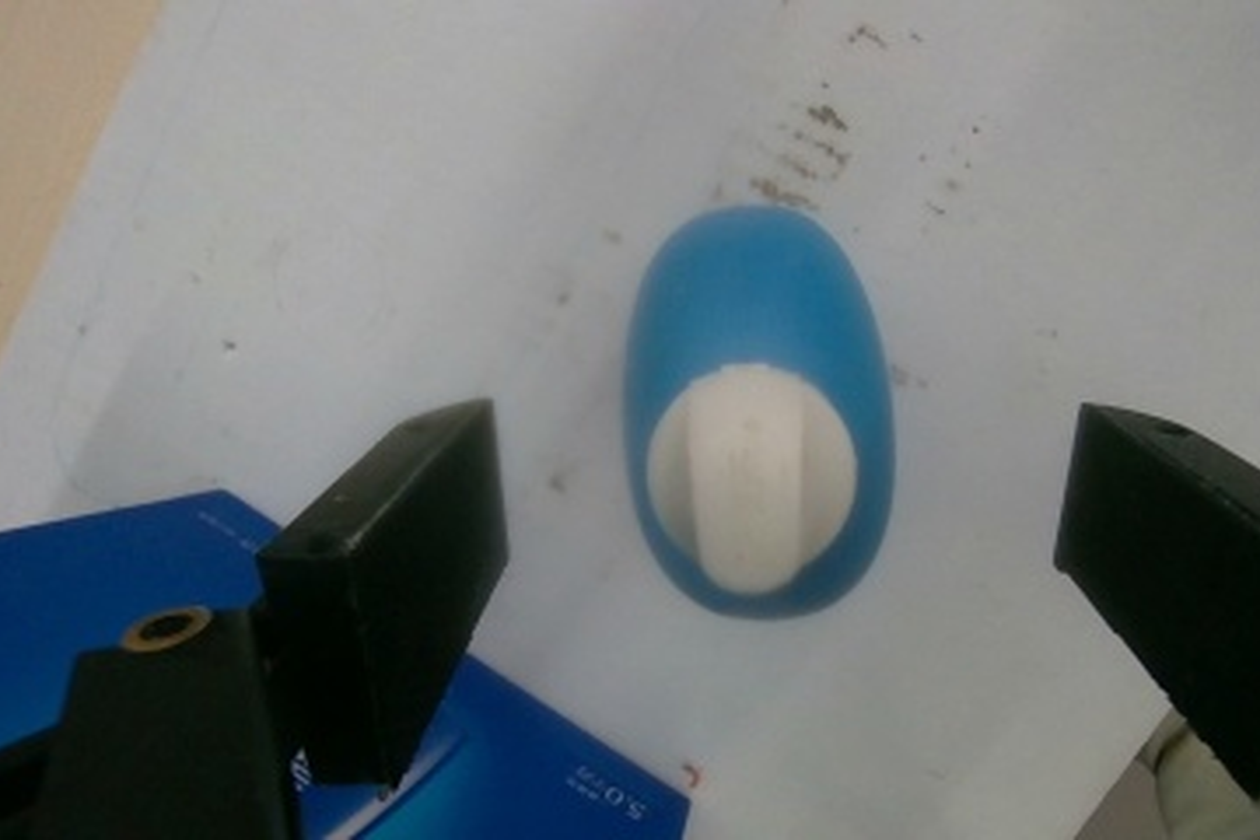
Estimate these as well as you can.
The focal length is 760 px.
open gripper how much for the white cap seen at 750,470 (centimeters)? About 3.1 centimeters.
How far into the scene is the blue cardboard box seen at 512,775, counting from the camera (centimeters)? It's roughly 27.4 centimeters from the lens.
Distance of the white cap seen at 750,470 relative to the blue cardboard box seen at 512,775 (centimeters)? About 21.9 centimeters, straight-line.
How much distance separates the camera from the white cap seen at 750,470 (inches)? Its depth is about 4.3 inches.
